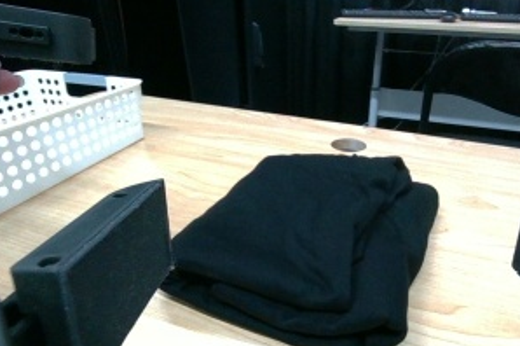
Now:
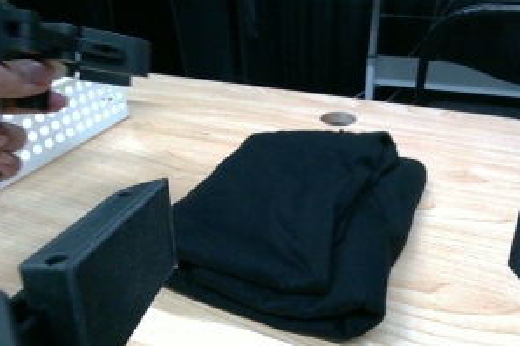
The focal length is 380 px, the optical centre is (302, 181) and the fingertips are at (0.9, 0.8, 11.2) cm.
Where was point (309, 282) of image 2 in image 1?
[330, 299]
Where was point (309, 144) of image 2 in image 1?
[324, 166]
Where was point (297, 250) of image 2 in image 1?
[316, 268]
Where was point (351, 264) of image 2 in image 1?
[372, 282]
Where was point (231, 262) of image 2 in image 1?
[251, 278]
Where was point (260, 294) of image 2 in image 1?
[280, 311]
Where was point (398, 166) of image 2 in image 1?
[411, 191]
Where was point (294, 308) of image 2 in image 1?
[314, 325]
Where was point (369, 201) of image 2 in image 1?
[384, 223]
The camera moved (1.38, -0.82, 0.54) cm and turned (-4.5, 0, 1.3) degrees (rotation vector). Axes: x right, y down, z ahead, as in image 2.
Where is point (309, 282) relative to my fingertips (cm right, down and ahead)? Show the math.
Match in image 1: (330, 299)
Lens distortion: small
Without the rotation = (330, 299) rotated by (4.5, 0, -1.3) degrees = (332, 266)
Disparity in x = 332 - 309 = 23 px
Pixels from centre = 332 - 302 = 30 px
Depth = (focal length · move right - pixels from centre · move ahead) / disparity = (380 · 1.38 - 30 · 0.54) / 23 = (524.4 - 16.2) / 23 = 508.2 / 23 = 22.1 cm
Right of the camera = (x - centre x) · depth / focal length = (309 - 302) · 22.1 / 380 = 0.4 cm
Down from the camera = (y - centre y) · depth / focal length = (282 - 181) · 22.1 / 380 = 5.9 cm
From the fingertips = (right, down, depth) - fingertips = (0.4, 5.9, 22.1) - (0.9, 0.8, 11.2) = (-0.5, 5.1, 10.9) cm
If I closed now, would that point be between the fingertips? no
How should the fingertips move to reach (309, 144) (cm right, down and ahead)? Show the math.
Match in image 1: (324, 166)
Lens distortion: small
Without the rotation = (324, 166) rotated by (4.5, 0, -1.3) degrees = (323, 135)
Disparity in x = 323 - 309 = 14 px
Pixels from centre = 323 - 302 = 21 px
Depth = (focal length · move right - pixels from centre · move ahead) / disparity = (380 · 1.38 - 21 · 0.54) / 14 = (524.4 - 11.34) / 14 = 513.06 / 14 = 36.6 cm
Right of the camera = (x - centre x) · depth / focal length = (309 - 302) · 36.6 / 380 = 0.7 cm
Down from the camera = (y - centre y) · depth / focal length = (144 - 181) · 36.6 / 380 = -3.6 cm
From the fingertips = (right, down, depth) - fingertips = (0.7, -3.6, 36.6) - (0.9, 0.8, 11.2) = (-0.2, -4.4, 25.4) cm
If I closed now, would that point be between the fingertips? no
